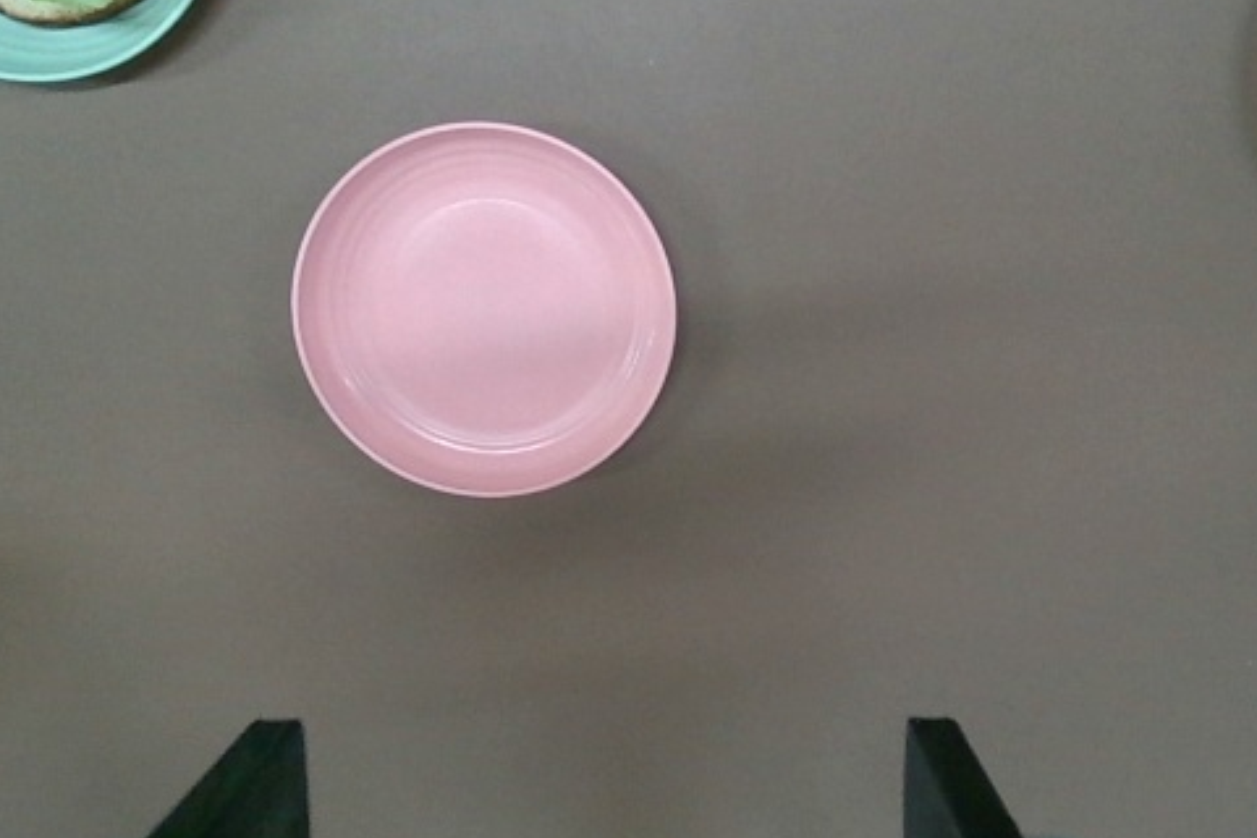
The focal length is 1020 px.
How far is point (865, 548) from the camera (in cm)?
59.1
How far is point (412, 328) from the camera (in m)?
0.550
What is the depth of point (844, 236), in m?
0.549
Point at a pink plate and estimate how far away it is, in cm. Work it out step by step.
Location: (488, 307)
Edges: (291, 310), (676, 310)
Size in pixels = 676 - 291 = 385 px
Actual size ≈ 19.9 cm
Distance from the camera = focal length * actual size / size in pixels = 1020 * 19.9 / 385 = 52.7 cm
